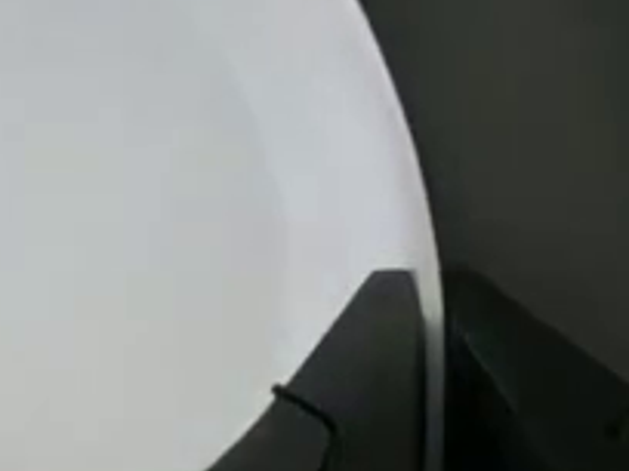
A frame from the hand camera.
Comparing how far the spot at 84,466 and the spot at 584,401 are from the camera, the nearer is the spot at 584,401.
Comparing how far the spot at 454,100 and the spot at 118,50 are from the camera, the farther is the spot at 454,100.
The spot at 260,192 appears at a camera distance of 13.8 cm.
The depth of the spot at 362,334 is 8.7 cm.
The distance from the camera to the spot at 220,380 is 14.5 cm.
As the crow flies, the spot at 584,401 to the spot at 84,466 is 9.7 cm.
